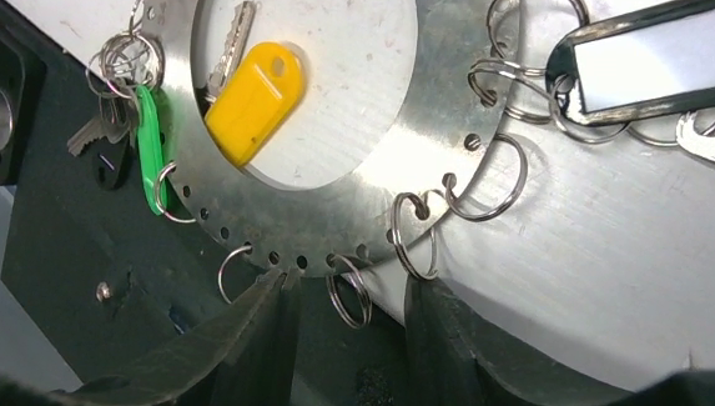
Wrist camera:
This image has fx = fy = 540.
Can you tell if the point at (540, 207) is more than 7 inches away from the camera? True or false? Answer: False.
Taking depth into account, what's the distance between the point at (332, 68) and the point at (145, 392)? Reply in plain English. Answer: roughly 4.6 inches
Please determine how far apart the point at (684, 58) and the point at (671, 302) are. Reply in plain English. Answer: My estimate is 2.0 inches.
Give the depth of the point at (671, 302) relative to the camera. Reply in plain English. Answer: About 4.6 inches from the camera.
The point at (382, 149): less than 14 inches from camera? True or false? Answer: True.
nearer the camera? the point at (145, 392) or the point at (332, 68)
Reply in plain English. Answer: Should be the point at (145, 392).
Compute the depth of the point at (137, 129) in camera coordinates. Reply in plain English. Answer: It's about 8.2 inches away.
